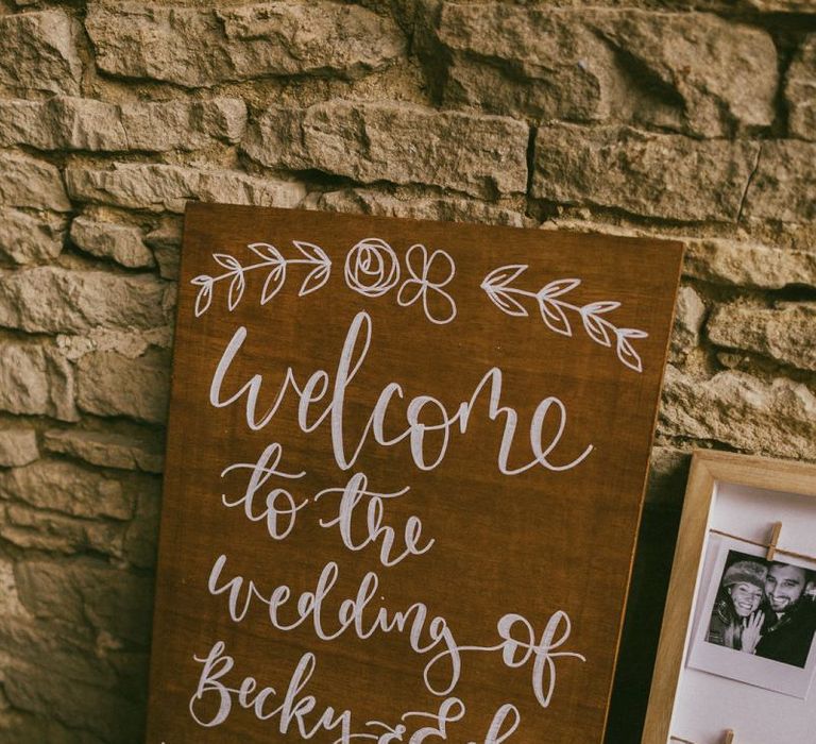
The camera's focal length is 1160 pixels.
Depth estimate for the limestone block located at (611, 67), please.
114.1 centimeters

